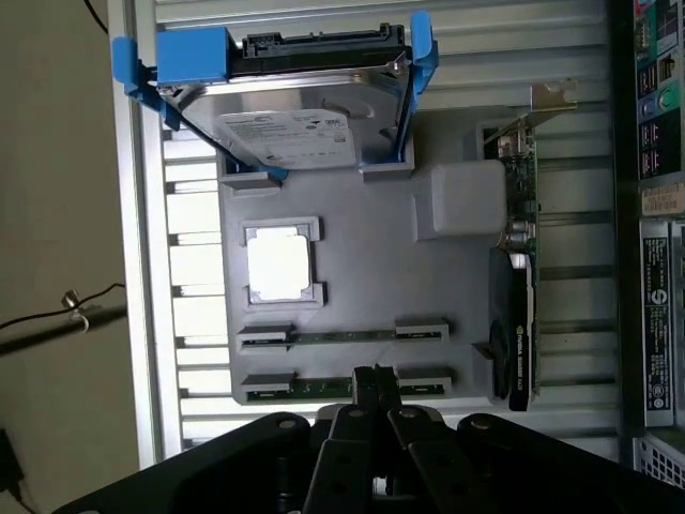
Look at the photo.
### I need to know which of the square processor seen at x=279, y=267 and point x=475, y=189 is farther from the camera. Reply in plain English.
Depth comparison of the square processor seen at x=279, y=267 and point x=475, y=189: the farther is the square processor seen at x=279, y=267.

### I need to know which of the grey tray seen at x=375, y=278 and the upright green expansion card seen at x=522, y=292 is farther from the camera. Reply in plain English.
Depth comparison of the grey tray seen at x=375, y=278 and the upright green expansion card seen at x=522, y=292: the farther is the grey tray.

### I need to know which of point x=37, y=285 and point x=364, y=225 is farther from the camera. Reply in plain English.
Depth comparison of point x=37, y=285 and point x=364, y=225: the farther is point x=37, y=285.

